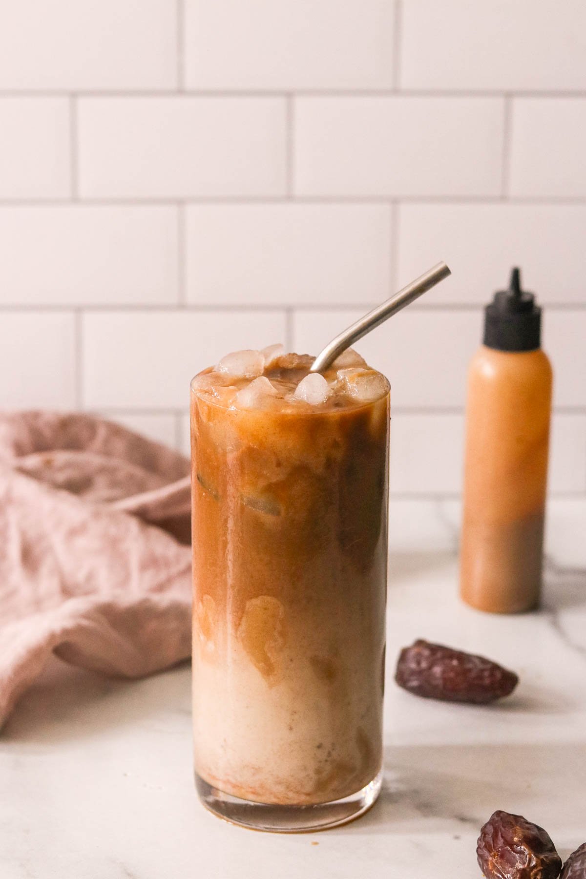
Relative to the camera, the caramel sauce squeeze bottle located at 505,458 sits at a depth of 0.74 metres.
Between the black bottle cap located at 513,319 and the stainless steel straw located at 380,316, the one more in the foreground is the stainless steel straw.
The distance between the lens and the glass base located at 288,813 is 0.59 metres.
Along the camera's viewing axis, the medjool date located at 451,674 is 0.67 metres out.
